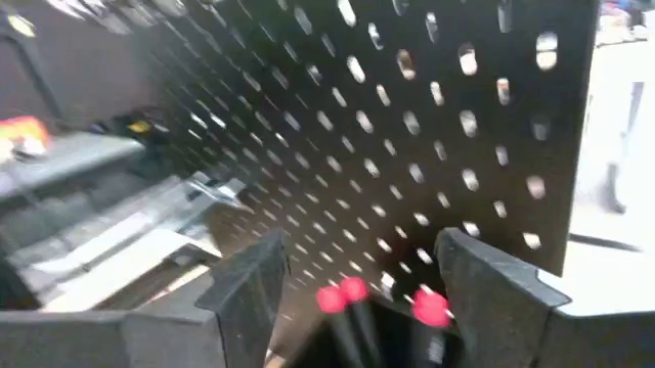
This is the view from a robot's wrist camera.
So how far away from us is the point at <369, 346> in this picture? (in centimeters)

19.0 centimeters

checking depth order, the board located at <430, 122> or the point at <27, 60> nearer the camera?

the board located at <430, 122>

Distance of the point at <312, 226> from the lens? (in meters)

0.237 meters

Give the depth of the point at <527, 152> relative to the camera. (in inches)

5.1 inches

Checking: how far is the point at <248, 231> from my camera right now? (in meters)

0.298 meters

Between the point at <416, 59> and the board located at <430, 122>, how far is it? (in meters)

0.028 meters

